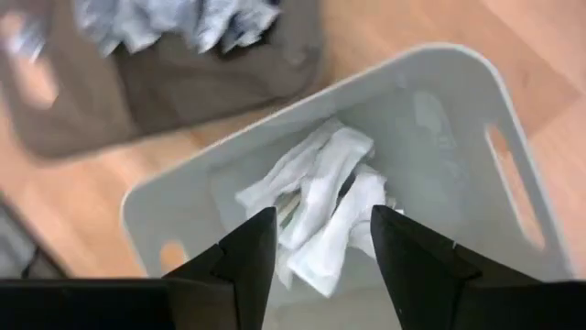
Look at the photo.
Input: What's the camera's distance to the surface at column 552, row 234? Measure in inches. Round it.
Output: 5in from the camera.
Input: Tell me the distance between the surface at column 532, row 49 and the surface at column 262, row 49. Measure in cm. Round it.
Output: approx 16cm
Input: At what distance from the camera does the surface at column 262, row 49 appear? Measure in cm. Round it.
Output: Approximately 21cm.
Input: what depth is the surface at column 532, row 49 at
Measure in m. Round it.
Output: Roughly 0.16m from the viewpoint.
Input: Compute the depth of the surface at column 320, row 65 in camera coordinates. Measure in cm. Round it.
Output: Roughly 20cm from the viewpoint.
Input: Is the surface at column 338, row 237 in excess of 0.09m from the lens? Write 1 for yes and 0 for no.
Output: 1
